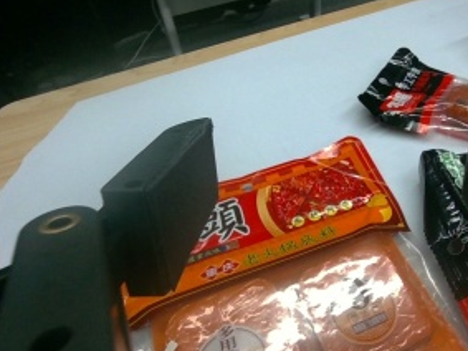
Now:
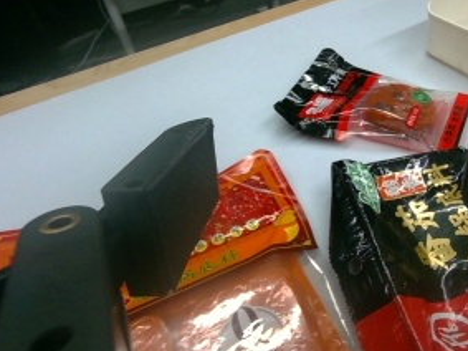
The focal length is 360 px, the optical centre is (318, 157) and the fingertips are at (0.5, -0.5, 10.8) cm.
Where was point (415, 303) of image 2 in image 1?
out of view
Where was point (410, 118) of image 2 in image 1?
out of view
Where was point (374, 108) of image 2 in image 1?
[458, 104]
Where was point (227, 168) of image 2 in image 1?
[314, 153]
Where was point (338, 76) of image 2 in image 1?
[413, 75]
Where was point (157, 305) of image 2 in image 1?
[266, 270]
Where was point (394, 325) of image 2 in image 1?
out of view
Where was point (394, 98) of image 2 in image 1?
out of view
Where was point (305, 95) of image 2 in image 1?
[383, 90]
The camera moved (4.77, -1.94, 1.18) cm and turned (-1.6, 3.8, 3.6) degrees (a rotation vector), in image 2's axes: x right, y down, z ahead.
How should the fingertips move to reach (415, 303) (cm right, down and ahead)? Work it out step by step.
Same point in image 1: out of view, so can't triangulate
Depth ≈ 17.7 cm
Right of the camera = (x - centre x) * depth / focal length = (415 - 318) * 17.7 / 360 = 4.8 cm
Down from the camera = (y - centre y) * depth / focal length = (303 - 157) * 17.7 / 360 = 7.2 cm
From the fingertips = (right, down, depth) - fingertips = (4.8, 7.2, 17.7) - (0.5, -0.5, 10.8) = (4.3, 7.7, 6.9) cm
Between the fingers? no
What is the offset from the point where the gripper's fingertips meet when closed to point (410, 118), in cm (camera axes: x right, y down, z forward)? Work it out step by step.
Same point in image 1: out of view, so can't triangulate
Depth ≈ 28.5 cm
Right of the camera = (x - centre x) * depth / focal length = (410 - 318) * 28.5 / 360 = 7.3 cm
Down from the camera = (y - centre y) * depth / focal length = (118 - 157) * 28.5 / 360 = -3.1 cm
From the fingertips = (right, down, depth) - fingertips = (7.3, -3.1, 28.5) - (0.5, -0.5, 10.8) = (6.8, -2.6, 17.7) cm
Between the fingers? no
